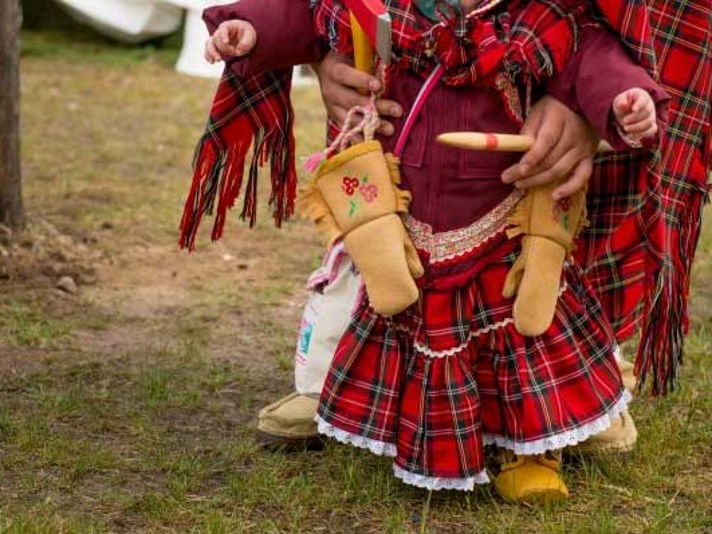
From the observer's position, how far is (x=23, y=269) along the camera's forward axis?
811 centimetres

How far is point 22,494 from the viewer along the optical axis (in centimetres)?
520

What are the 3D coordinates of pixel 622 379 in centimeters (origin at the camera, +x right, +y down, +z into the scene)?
(61, 26, 566)

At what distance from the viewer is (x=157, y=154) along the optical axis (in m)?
11.5

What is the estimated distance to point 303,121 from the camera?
12809mm

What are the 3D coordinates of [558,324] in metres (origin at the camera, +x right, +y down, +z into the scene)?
(0.41, 0.12, 5.05)

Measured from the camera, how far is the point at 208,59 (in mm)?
4826

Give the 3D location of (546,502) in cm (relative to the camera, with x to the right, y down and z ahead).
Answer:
(39, 48, 507)

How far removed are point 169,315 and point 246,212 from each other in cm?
195

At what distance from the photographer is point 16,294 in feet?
25.4

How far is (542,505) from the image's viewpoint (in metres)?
5.09

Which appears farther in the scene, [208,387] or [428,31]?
[208,387]

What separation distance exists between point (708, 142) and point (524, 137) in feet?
2.33

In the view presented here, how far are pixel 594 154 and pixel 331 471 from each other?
1.00 metres

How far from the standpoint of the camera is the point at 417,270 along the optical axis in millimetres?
4845

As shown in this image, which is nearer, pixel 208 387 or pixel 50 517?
pixel 50 517

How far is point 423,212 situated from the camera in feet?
16.0

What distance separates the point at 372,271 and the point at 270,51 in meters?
0.49

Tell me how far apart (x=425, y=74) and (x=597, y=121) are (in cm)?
45

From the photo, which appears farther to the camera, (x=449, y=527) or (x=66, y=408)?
(x=66, y=408)

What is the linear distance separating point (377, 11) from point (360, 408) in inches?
38.8
